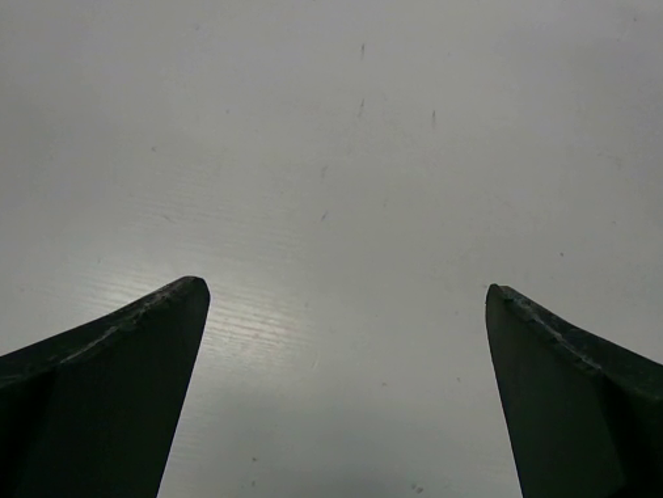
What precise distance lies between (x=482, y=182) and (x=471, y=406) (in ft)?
0.603

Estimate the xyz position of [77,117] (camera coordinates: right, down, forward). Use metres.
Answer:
(-0.191, -0.100, 0.396)

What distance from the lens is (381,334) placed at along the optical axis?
0.391m

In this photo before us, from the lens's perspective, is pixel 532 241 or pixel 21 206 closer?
pixel 21 206

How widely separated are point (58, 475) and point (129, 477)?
2.6cm

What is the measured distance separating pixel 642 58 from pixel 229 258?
0.448m

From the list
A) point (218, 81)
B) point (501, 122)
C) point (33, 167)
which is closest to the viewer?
point (33, 167)

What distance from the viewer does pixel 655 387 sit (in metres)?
0.071

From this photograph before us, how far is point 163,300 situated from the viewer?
125 mm

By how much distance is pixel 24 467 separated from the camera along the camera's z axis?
0.076 m

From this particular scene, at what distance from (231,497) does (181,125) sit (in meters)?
0.273

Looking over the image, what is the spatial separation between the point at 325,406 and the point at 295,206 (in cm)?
15.2

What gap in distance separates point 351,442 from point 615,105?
0.391 meters

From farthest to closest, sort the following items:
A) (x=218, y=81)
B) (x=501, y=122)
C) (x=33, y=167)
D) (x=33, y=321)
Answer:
1. (x=501, y=122)
2. (x=218, y=81)
3. (x=33, y=167)
4. (x=33, y=321)

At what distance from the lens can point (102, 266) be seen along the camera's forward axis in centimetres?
37.4

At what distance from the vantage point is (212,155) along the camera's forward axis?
0.404m

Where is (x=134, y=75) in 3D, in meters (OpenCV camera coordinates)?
(-0.155, -0.137, 0.410)

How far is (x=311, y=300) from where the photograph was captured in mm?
390

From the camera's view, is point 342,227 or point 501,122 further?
point 501,122

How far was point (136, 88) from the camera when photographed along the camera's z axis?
0.408 meters

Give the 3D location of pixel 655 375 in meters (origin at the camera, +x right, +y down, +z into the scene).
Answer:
(0.052, 0.020, 0.079)

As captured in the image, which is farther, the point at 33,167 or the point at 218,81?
the point at 218,81

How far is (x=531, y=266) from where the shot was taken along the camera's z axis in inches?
16.59
